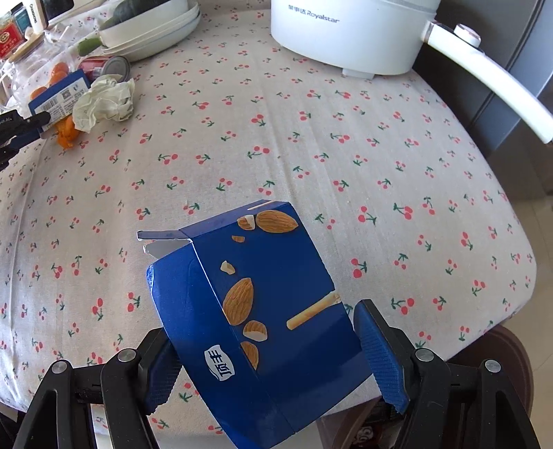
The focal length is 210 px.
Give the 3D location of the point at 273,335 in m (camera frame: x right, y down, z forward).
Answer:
(0.000, 0.041, 0.087)

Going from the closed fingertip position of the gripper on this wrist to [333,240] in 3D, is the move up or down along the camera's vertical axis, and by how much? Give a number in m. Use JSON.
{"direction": "up", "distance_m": 0.030}

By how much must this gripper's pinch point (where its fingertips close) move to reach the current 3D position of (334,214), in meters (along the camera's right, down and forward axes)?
(0.042, -0.048, 0.038)

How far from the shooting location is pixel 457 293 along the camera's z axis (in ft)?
0.46

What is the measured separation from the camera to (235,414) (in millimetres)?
75

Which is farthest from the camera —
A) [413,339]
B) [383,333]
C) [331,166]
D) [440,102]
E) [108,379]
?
[440,102]

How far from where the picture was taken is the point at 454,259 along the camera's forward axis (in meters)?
0.15

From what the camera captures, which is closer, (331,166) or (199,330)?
(199,330)

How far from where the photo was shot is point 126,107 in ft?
0.67

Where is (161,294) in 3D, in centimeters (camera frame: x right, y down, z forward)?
(-4.5, 2.5, 8.5)

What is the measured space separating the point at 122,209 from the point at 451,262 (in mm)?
274

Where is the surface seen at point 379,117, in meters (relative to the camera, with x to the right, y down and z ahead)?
(0.114, -0.124, 0.221)

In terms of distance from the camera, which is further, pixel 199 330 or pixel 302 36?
pixel 302 36

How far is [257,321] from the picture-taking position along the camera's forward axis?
0.283 ft

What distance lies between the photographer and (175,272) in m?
0.09

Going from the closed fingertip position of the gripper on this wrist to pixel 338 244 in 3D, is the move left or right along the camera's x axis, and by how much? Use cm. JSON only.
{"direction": "right", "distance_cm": 4.2}

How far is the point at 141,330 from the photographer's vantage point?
0.13m

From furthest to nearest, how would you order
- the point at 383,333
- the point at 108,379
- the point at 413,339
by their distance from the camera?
1. the point at 413,339
2. the point at 383,333
3. the point at 108,379

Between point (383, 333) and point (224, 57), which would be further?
point (224, 57)

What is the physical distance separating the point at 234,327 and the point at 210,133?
18.0 cm

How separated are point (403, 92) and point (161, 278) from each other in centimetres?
33.7

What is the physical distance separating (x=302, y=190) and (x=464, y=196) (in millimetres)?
168

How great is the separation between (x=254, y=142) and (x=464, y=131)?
0.892ft

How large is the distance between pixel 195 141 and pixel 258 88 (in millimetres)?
104

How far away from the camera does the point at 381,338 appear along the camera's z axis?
3.09 inches

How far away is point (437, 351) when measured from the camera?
124 millimetres

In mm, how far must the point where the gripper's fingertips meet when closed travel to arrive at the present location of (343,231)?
67
